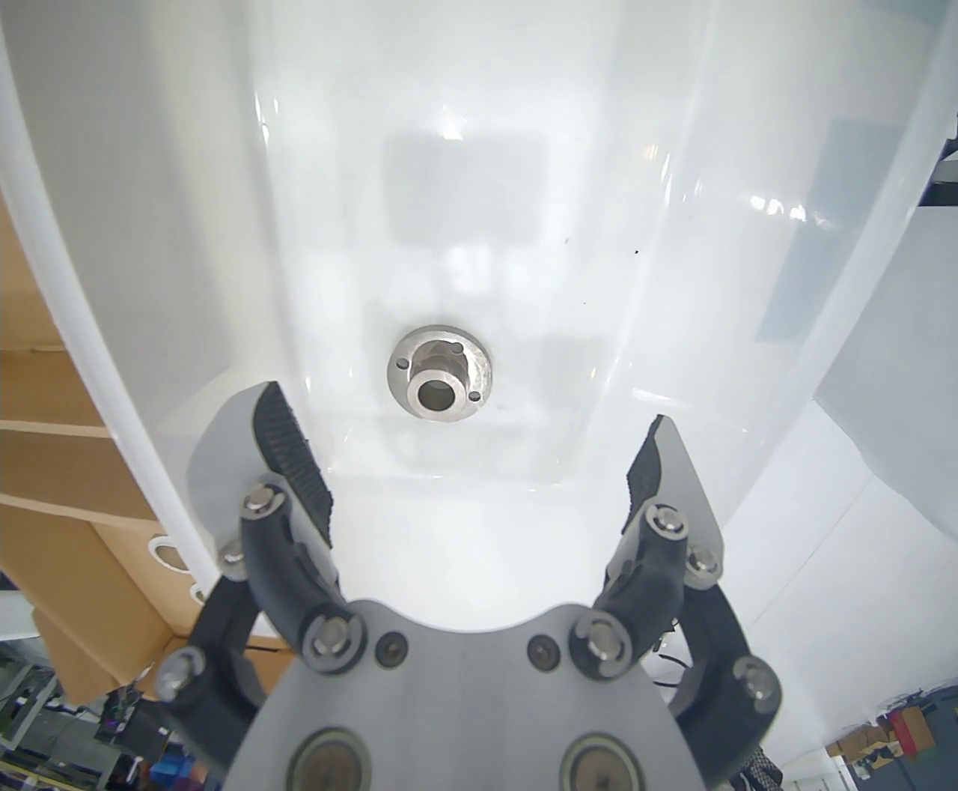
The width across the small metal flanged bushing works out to 2 inches.
